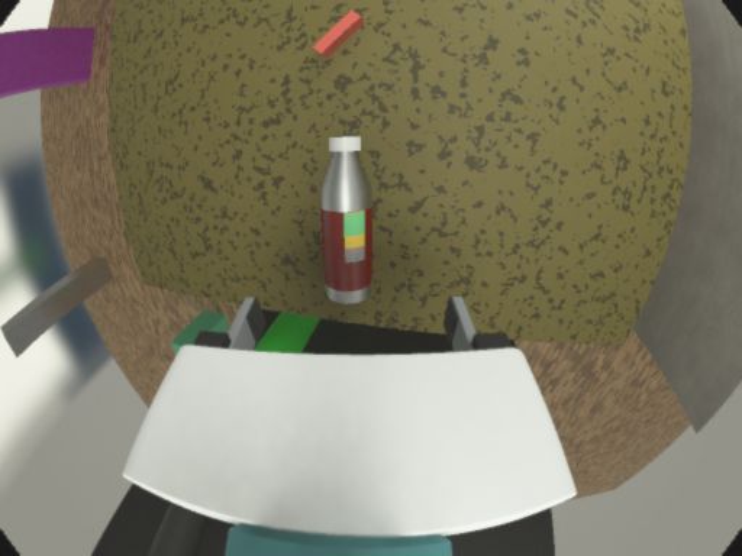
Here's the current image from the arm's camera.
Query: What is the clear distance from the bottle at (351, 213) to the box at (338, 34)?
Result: 9.0 centimetres
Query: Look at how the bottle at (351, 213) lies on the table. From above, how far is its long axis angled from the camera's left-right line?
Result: 90°
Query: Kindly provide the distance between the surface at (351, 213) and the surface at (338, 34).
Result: 18.2 centimetres
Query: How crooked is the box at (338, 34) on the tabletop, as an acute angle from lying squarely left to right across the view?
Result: 44°
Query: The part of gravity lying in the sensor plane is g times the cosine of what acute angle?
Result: 59°
